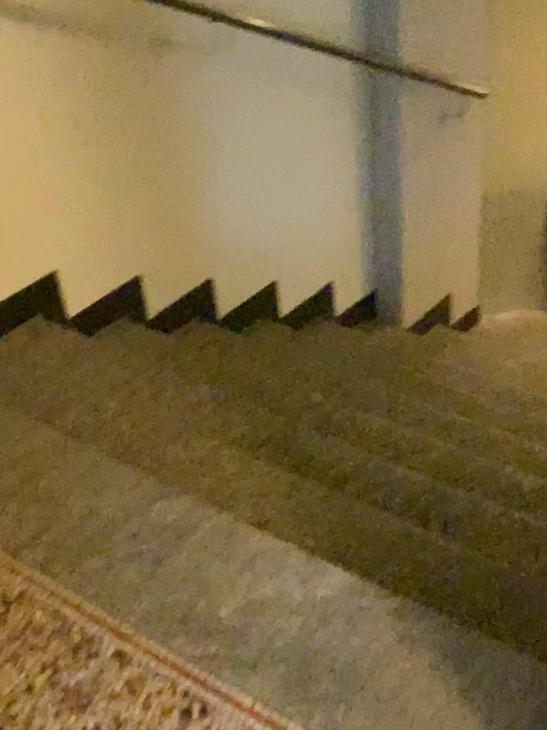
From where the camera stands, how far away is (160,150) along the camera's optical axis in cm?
362

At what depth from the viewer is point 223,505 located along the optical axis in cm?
231

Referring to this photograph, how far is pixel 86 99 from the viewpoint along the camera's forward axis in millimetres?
3318

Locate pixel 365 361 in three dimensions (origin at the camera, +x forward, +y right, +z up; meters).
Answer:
(3.91, 0.30, 0.01)

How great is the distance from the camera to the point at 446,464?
2.86m

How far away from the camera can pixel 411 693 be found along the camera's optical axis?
171cm

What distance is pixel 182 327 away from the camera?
3.80 metres

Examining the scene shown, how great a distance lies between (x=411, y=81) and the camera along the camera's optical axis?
14.0 feet

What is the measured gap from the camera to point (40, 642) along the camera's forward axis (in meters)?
1.86

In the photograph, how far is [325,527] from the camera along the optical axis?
2267 millimetres

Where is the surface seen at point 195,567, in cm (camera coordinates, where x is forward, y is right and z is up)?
(197, -13, -33)

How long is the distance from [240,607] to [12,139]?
5.57ft

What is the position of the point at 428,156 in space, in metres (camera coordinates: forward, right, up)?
(4.50, 0.56, 0.75)
